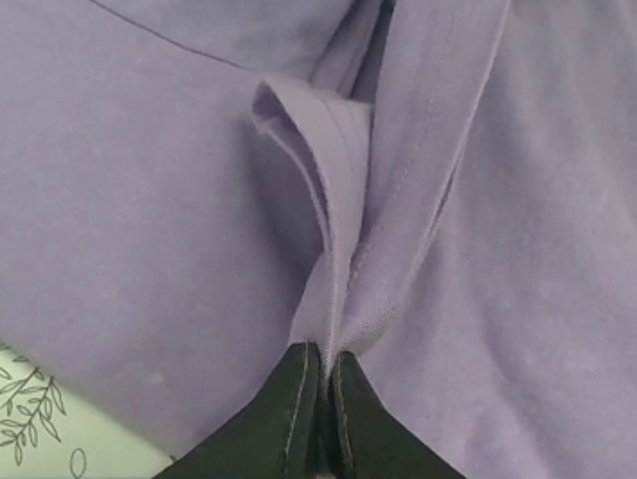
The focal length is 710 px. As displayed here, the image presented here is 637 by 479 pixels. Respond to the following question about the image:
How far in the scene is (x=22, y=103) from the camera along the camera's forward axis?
0.200m

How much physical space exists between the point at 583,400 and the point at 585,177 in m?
0.077

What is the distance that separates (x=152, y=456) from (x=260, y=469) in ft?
0.374

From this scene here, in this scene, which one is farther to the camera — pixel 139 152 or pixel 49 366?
pixel 139 152

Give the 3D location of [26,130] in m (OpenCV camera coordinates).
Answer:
(-0.081, -0.030, 0.198)

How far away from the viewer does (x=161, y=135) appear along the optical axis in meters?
0.207

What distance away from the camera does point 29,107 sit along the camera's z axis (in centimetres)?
20.0

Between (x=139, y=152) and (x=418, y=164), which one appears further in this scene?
(x=139, y=152)

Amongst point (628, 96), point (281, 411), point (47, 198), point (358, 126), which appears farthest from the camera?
point (628, 96)

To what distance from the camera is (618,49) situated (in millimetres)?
277

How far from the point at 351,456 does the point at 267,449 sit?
11 millimetres

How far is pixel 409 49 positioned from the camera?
18.8cm

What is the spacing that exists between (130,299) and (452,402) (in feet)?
0.321

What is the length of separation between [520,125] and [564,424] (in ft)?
0.327

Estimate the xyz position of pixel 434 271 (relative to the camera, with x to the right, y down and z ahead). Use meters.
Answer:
(0.036, 0.010, 0.217)

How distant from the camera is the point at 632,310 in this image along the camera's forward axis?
238 millimetres

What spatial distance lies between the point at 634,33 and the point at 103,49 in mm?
204

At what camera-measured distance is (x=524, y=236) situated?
0.759 ft

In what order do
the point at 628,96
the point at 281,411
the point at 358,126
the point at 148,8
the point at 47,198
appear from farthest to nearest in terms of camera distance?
the point at 628,96 → the point at 148,8 → the point at 47,198 → the point at 358,126 → the point at 281,411

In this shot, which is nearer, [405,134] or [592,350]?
[405,134]

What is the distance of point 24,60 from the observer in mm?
205

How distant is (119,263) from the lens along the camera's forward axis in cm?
19.5

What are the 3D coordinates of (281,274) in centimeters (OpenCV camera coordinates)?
(-1.1, 1.0, 20.5)
